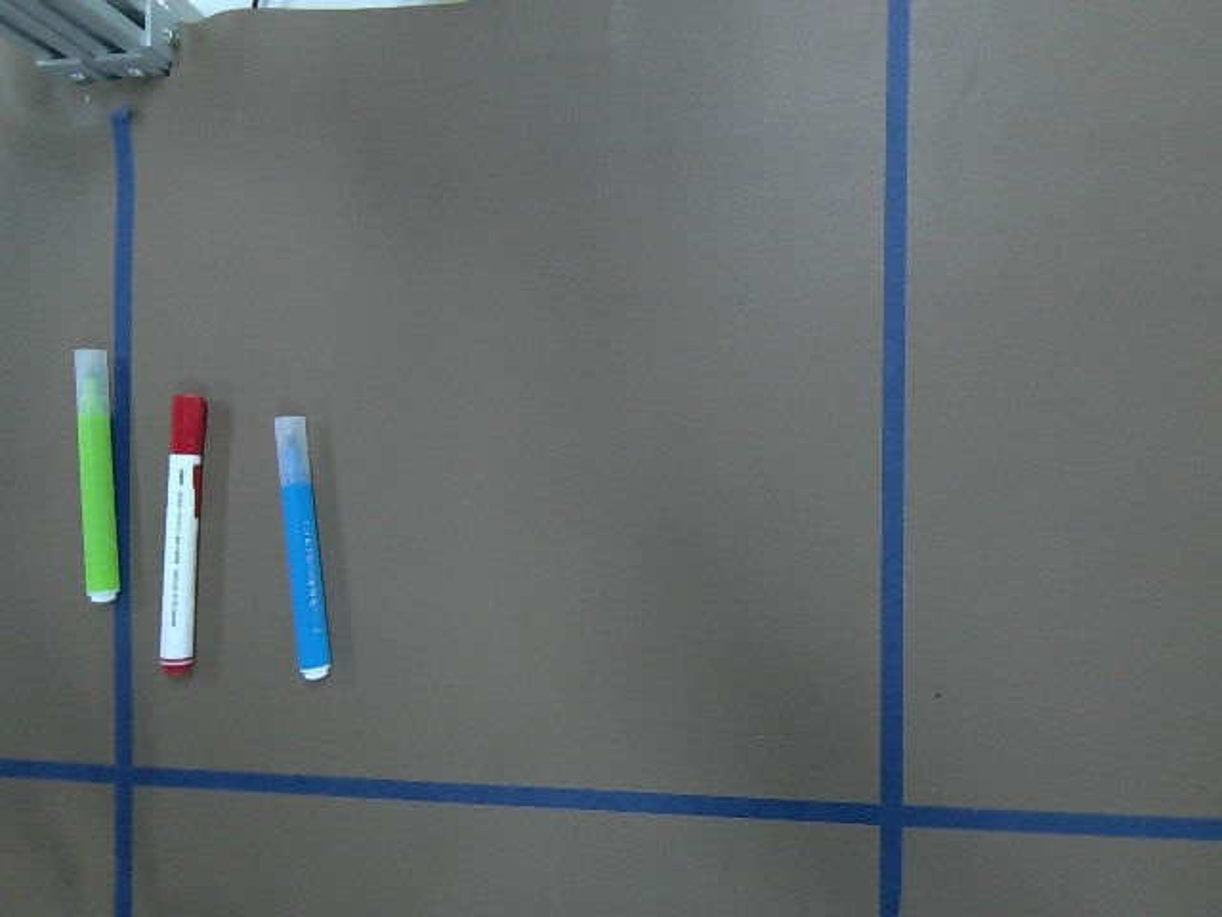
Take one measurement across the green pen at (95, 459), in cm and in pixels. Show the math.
Actual size ≈ 13.4 cm
Edges: (90, 349), (103, 603)
Size in pixels = sqrt((103 - 90)^2 + (603 - 349)^2) = 254 px
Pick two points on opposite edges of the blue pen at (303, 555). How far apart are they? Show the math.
Actual size ≈ 13.2 cm
Edges: (289, 418), (317, 678)
Size in pixels = sqrt((317 - 289)^2 + (678 - 418)^2) = 262 px
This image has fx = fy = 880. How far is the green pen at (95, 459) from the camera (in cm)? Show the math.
Depth = focal length * actual size / size in pixels = 880 * 13.4 / 254 = 46.4 cm
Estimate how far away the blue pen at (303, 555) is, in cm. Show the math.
Depth = focal length * actual size / size in pixels = 880 * 13.2 / 262 = 44.3 cm
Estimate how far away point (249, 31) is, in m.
0.463
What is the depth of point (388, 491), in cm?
45.1
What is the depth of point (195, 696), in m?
0.463
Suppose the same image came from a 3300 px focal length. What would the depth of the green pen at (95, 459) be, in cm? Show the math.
Depth = focal length * actual size / size in pixels = 3300 * 13.4 / 254 = 174.1 cm
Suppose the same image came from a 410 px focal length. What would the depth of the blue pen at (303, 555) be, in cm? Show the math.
Depth = focal length * actual size / size in pixels = 410 * 13.2 / 262 = 20.7 cm
